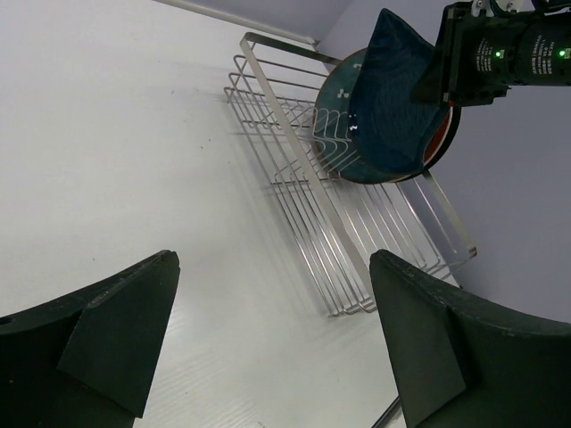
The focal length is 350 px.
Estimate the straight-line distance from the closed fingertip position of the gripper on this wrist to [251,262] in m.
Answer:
0.27

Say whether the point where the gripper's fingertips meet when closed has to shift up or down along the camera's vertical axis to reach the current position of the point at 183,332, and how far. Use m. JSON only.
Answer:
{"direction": "down", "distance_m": 0.091}

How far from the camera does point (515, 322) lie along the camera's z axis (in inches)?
2.83

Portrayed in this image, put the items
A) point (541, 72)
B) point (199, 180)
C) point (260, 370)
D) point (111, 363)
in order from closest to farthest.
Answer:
point (111, 363) → point (541, 72) → point (260, 370) → point (199, 180)

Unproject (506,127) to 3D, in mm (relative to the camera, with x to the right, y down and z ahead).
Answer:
(416, -175, 659)

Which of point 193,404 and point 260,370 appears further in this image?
point 260,370

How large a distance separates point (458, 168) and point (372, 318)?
0.41 meters

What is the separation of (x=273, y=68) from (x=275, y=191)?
1.012ft

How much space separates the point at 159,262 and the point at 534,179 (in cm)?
72.6

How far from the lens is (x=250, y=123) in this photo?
54.8 cm

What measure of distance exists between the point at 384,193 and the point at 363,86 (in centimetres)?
26.5

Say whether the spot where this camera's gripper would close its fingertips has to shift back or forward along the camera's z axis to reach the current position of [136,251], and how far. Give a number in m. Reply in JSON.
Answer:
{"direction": "forward", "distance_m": 0.190}

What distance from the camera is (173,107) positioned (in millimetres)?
466

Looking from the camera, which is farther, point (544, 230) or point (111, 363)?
point (544, 230)

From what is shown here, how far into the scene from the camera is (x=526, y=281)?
681mm

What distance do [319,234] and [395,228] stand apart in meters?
0.21

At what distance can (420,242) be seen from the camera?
2.304ft

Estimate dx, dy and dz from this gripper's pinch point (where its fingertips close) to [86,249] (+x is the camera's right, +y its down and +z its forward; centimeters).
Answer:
(-17.6, 1.1, 16.2)

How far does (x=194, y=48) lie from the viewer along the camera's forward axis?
55.8 cm

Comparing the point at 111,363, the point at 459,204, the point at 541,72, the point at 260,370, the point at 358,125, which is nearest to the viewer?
the point at 111,363

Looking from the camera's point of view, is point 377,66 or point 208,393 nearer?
point 208,393

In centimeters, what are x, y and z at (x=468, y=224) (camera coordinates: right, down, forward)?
(38.3, 1.1, 73.4)

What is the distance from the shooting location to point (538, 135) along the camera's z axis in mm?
627

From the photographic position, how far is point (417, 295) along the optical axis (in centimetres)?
9.8

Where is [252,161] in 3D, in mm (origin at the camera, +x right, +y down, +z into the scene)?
(-52, -83, 509)

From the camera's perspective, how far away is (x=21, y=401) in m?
0.07

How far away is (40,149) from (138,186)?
0.307ft
